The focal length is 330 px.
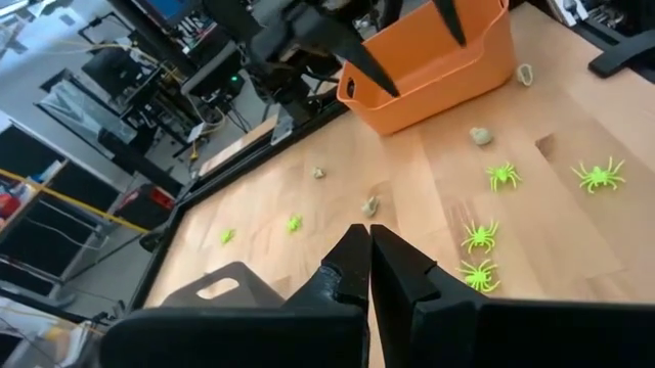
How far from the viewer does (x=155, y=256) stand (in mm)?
642

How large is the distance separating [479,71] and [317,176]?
0.807ft

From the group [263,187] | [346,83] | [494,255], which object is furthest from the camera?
[263,187]

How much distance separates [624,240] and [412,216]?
16.1 centimetres

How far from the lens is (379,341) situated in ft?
0.883

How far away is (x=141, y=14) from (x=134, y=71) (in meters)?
3.174

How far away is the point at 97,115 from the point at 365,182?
418.5cm

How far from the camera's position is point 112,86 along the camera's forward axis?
343.7 centimetres

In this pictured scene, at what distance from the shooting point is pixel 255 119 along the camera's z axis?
3.379 metres

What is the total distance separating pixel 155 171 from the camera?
3.064m

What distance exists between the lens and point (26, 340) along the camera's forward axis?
2293 millimetres

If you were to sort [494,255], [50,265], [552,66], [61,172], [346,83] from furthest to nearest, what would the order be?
[61,172] → [50,265] → [346,83] → [552,66] → [494,255]

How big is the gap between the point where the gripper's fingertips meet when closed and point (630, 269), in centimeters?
19.5

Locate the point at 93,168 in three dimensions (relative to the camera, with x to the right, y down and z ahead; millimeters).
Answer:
(-2796, -223, 3885)

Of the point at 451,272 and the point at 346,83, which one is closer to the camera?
the point at 451,272

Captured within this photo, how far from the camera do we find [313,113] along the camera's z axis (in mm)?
589

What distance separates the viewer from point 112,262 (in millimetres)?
3602

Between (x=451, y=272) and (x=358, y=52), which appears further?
(x=451, y=272)

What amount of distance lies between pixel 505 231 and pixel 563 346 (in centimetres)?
25.2

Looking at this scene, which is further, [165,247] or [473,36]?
[165,247]

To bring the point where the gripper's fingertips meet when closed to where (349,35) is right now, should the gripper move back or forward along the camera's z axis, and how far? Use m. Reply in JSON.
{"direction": "forward", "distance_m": 0.123}

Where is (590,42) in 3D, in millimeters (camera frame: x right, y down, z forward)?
(262, -146, 330)

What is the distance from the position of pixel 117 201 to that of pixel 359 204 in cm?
446.6

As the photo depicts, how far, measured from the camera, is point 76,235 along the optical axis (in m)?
3.710

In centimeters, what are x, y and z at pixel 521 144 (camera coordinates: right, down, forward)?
(17.6, -3.9, 30.3)

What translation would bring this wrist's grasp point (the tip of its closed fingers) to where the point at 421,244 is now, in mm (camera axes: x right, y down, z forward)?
(73, 34, 193)

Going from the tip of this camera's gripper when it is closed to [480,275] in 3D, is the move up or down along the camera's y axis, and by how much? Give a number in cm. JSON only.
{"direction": "down", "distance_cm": 4.8}
